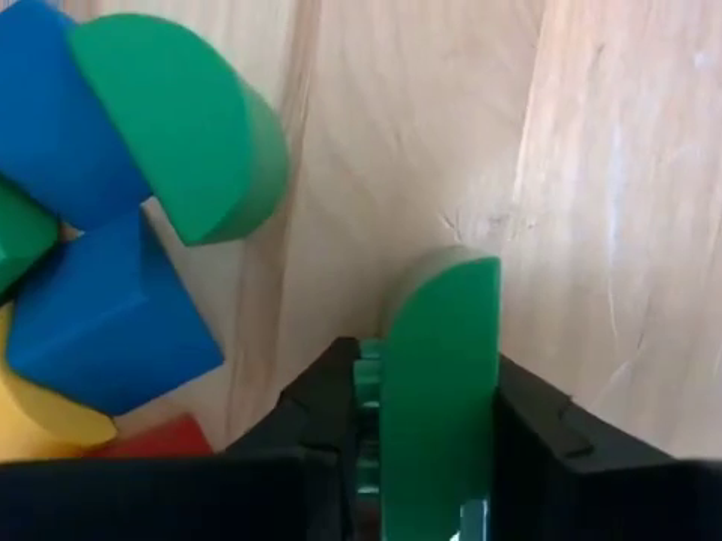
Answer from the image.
What's the distance from my viewpoint to pixel x=248, y=158? No need to be exact. Tell me briefly. 3 in.
Give me the range from the camera to pixel x=139, y=394. No need to be exact. Tell me briefly. Somewhere near 4 in.
Give the depth of pixel x=170, y=283 relative to the camera. No need to be exact. Answer in a sentence. That's 4 in.
Estimate the real-world distance between pixel x=668, y=331 and pixel x=170, y=283. No need to be exact. Tell me briefly. approx 4 in
Which is farther away in this picture, pixel x=668, y=331 or pixel x=3, y=51? Answer in a sentence. Pixel x=668, y=331 is further away.
